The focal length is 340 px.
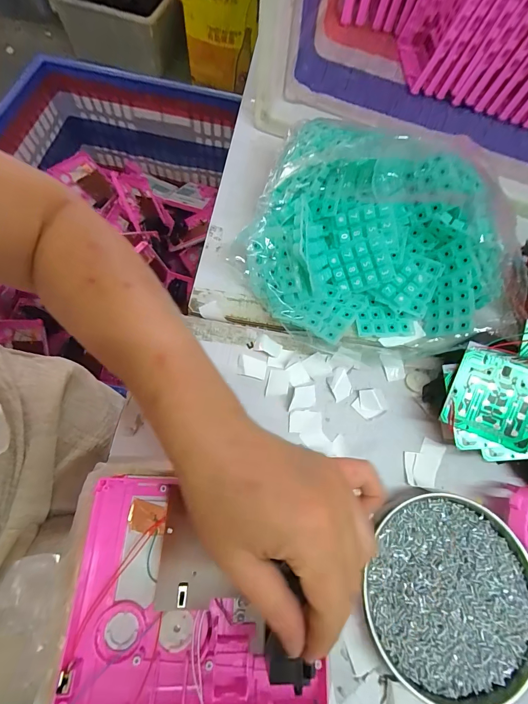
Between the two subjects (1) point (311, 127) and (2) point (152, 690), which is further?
(1) point (311, 127)

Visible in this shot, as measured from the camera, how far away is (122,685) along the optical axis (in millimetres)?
202

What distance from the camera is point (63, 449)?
0.361 meters

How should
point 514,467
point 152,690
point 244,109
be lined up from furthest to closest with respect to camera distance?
point 244,109
point 514,467
point 152,690

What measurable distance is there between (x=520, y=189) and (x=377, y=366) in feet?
1.011

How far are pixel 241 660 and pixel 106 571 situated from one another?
0.352ft

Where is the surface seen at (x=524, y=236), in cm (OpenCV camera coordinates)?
(31.6, -14.0, 39.9)

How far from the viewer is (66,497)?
0.366m

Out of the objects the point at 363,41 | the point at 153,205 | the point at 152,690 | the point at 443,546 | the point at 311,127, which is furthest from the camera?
the point at 153,205

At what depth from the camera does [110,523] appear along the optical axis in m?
0.241

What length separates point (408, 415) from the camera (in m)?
0.318

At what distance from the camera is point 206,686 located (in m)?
0.207

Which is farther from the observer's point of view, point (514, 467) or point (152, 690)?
point (514, 467)

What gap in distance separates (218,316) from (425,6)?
1.809 ft

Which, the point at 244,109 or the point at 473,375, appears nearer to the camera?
the point at 473,375

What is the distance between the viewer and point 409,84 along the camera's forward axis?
0.494m

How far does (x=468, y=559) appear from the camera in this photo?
260 millimetres

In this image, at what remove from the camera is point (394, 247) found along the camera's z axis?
323mm

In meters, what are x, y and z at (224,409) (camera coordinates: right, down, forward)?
(-0.023, 0.034, 0.199)

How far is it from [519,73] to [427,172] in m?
0.271

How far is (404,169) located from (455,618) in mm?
384

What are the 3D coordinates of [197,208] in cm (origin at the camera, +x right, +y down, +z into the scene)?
(-18.8, -41.2, 97.9)

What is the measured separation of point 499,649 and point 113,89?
4.187 ft
